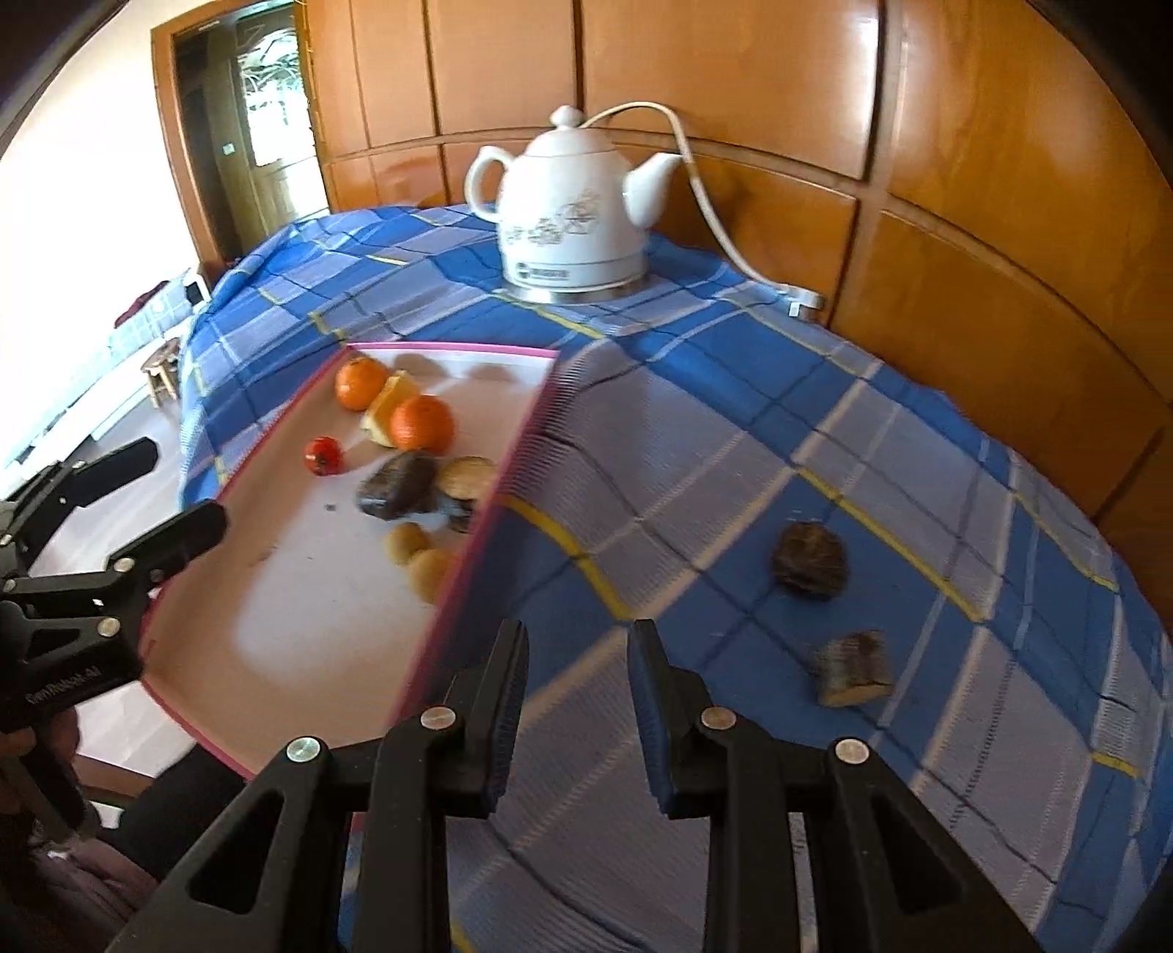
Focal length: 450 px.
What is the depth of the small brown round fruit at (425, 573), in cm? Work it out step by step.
Real size: about 2.3 cm
Opposite edges: (418, 595), (434, 549)
Apparent size = sqrt((434 - 418)^2 + (595 - 549)^2) = 49 px
Distance = focal length * real size / apparent size = 450 * 2.3 / 49 = 21.1 cm
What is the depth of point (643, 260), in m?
0.41
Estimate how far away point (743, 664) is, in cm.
19.5
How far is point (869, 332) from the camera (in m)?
0.37
